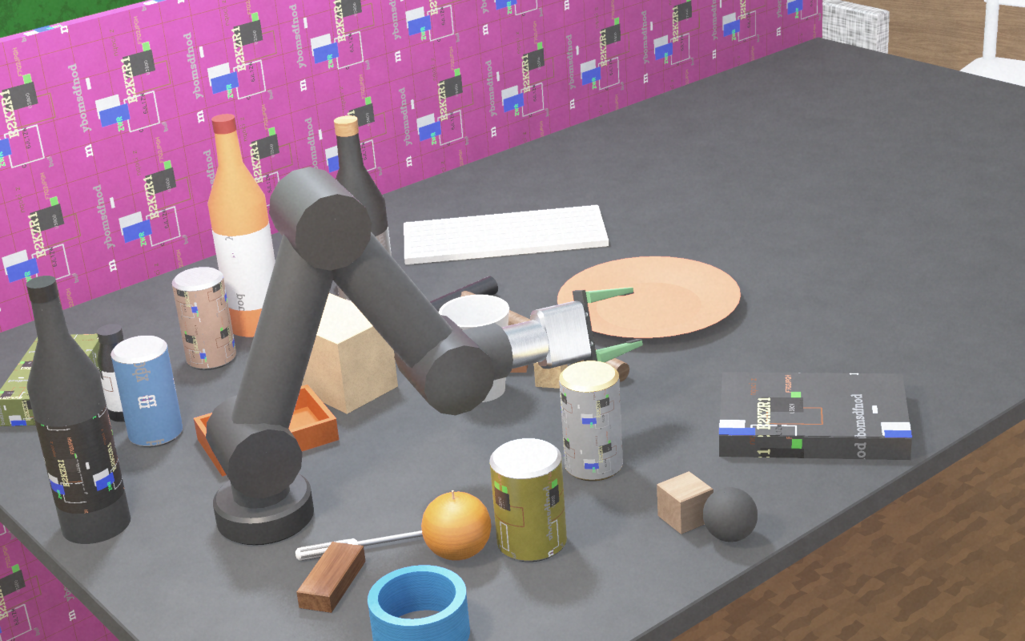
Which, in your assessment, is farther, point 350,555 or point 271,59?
point 271,59

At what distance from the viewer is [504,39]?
2.63 metres

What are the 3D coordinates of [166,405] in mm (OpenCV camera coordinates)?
(-414, 102, 1885)

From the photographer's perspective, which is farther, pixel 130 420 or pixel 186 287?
pixel 186 287

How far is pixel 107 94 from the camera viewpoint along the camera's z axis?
2203 mm

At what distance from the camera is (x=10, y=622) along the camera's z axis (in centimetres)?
237.2

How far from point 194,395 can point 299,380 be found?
1.271 feet

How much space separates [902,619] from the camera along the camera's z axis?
8.487 ft

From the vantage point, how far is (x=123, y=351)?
1866 millimetres

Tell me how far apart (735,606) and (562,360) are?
1.02 meters

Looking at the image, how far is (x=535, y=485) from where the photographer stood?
62.73 inches

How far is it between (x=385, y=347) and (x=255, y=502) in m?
0.33

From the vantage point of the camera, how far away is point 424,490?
1775mm

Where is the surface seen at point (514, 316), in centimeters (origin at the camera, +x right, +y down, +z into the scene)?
(0.3, -0.6, 209.0)

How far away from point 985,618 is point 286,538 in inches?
53.56

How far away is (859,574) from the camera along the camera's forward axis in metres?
2.70

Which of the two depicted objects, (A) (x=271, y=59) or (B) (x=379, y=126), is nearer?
(A) (x=271, y=59)
